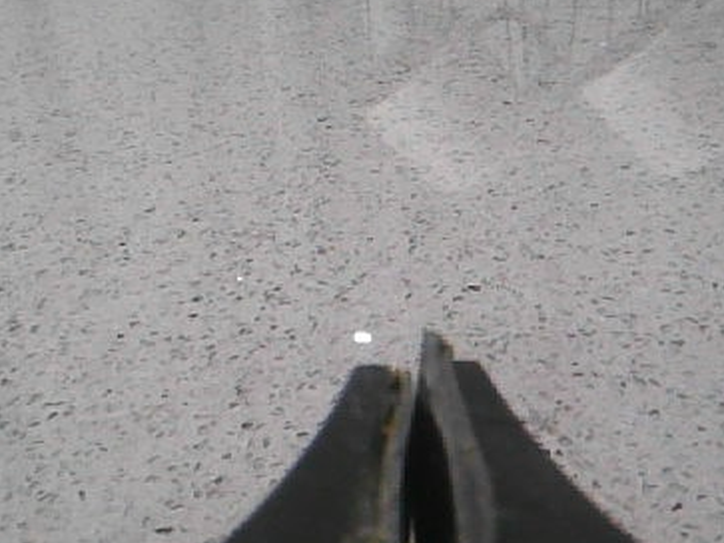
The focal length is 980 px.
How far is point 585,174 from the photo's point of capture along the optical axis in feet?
0.99

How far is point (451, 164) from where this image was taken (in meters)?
0.32

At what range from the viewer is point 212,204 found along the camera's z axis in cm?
30.4

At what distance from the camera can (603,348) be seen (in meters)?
0.23

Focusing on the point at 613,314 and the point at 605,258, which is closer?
the point at 613,314

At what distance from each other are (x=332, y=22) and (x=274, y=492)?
383 millimetres

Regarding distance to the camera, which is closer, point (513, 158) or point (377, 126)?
point (513, 158)

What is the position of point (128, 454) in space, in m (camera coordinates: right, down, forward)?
(-0.049, 0.038, 0.213)

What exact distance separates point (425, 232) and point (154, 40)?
0.697 feet

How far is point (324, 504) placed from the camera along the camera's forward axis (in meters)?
0.08

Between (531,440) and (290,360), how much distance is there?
5.78 inches

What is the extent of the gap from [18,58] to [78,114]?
7.8cm

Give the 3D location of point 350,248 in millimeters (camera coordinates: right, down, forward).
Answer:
(-3, -6, 276)

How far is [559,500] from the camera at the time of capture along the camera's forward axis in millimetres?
81

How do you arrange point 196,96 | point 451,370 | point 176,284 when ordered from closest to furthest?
point 451,370, point 176,284, point 196,96

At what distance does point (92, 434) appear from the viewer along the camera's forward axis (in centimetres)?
21.9

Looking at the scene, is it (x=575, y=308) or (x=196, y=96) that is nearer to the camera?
(x=575, y=308)

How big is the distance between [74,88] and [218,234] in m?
0.14

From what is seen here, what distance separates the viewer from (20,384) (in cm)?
23.6

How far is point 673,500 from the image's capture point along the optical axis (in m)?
0.19

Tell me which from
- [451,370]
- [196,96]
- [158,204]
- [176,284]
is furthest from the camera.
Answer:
[196,96]

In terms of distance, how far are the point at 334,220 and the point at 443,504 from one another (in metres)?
0.20

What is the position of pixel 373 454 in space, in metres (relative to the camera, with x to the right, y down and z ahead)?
(0.001, 0.016, 0.089)
